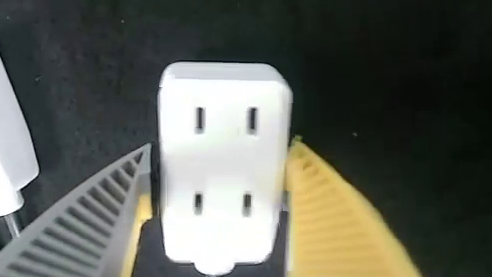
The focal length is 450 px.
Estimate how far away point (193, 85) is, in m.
0.110
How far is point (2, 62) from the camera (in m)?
0.149
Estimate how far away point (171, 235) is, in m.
0.124
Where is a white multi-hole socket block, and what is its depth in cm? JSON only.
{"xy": [223, 112], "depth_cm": 11.1}
